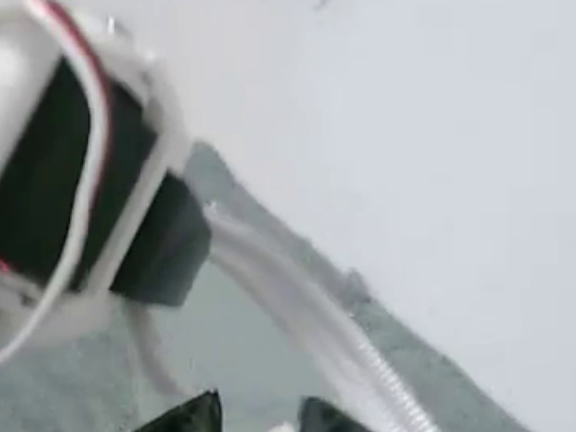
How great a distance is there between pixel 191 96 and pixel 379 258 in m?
0.271

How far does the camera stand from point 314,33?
60.4 cm

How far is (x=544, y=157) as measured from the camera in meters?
0.477

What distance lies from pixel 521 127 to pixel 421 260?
0.399 ft

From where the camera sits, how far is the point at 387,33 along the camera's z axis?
553 millimetres

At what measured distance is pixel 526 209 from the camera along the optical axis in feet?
1.612

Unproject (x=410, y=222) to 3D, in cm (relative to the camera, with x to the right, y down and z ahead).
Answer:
(9.3, 0.5, 55.7)

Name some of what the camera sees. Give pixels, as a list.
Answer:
- pouch [377, 370]

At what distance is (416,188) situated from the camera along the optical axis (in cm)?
55.0

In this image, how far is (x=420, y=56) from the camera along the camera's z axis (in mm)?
535

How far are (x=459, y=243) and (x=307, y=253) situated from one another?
0.132m

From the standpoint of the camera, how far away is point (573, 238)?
1.544 feet

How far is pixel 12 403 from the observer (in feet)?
1.172

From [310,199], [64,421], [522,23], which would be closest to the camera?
[64,421]

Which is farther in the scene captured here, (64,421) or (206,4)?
(206,4)

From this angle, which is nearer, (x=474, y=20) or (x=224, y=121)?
(x=474, y=20)

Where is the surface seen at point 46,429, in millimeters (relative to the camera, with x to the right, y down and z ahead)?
(-117, 103, 350)

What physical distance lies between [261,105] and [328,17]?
0.343 feet
